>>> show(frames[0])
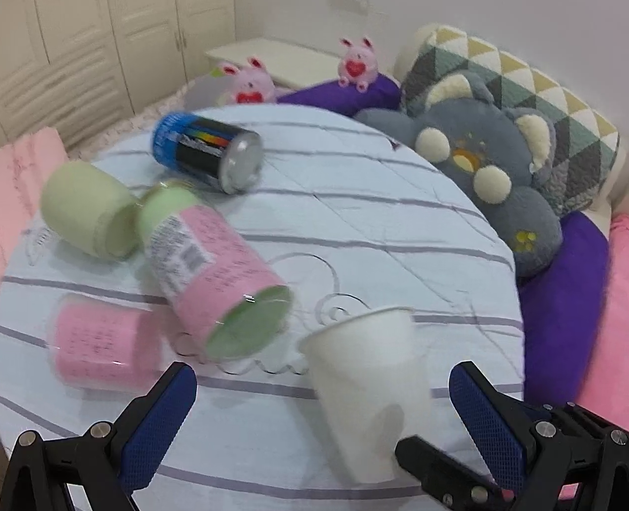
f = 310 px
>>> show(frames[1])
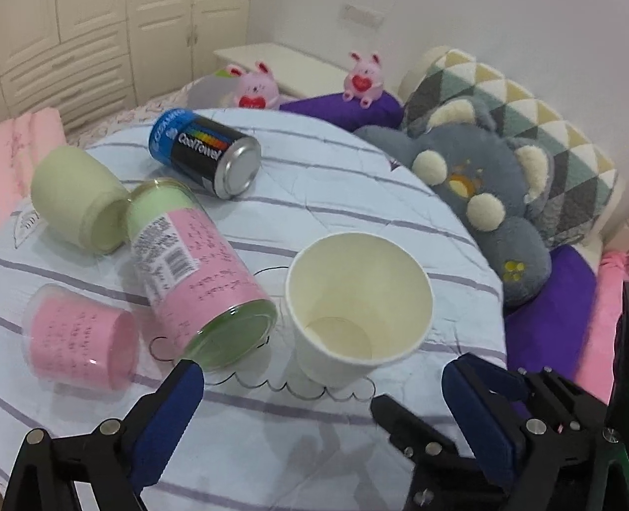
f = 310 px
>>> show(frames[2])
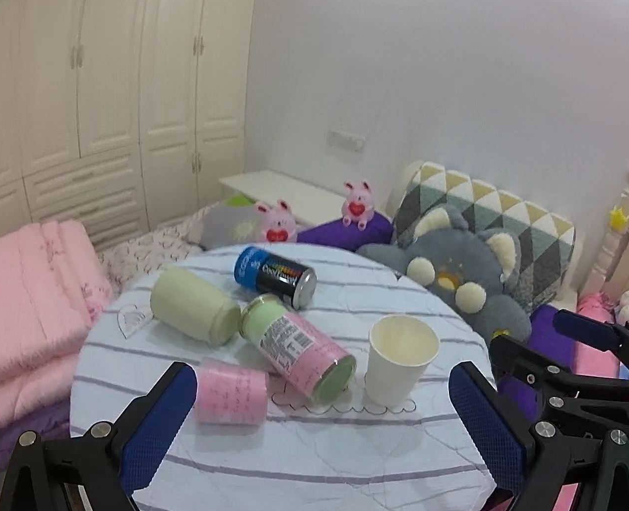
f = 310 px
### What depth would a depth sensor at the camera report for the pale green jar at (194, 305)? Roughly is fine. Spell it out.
Thirty-three centimetres.

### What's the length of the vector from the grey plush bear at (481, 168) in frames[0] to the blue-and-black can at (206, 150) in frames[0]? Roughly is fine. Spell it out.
Sixty-two centimetres.

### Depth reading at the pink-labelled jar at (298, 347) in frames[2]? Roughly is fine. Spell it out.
Twenty-nine centimetres.

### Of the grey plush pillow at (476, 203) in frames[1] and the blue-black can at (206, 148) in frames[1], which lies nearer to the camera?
The blue-black can.

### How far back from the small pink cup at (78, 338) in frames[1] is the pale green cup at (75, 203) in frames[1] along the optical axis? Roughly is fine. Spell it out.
Five centimetres.

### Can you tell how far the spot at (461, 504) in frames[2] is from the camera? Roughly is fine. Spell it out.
Nineteen centimetres.

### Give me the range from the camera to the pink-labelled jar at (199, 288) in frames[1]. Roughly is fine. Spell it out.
Fifteen centimetres.

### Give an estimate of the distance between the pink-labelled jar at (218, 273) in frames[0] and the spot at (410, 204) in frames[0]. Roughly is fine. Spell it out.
Twenty centimetres.

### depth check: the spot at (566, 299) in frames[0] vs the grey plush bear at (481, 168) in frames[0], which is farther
The grey plush bear at (481, 168) in frames[0].

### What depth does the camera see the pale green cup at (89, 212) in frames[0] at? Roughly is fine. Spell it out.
Twenty centimetres.

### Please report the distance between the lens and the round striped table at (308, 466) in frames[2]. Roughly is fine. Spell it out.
Twenty-three centimetres.

